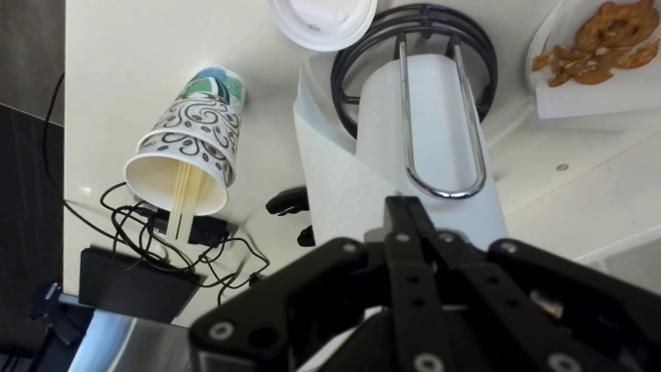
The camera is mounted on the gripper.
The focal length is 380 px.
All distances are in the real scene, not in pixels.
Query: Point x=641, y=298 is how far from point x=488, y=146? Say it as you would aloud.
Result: thirty-eight centimetres
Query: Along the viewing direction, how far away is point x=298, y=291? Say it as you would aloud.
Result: ten centimetres
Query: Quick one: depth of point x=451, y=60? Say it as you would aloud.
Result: thirty-two centimetres
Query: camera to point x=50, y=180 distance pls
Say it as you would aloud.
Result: two hundred nineteen centimetres
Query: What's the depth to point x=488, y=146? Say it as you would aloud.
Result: forty-five centimetres
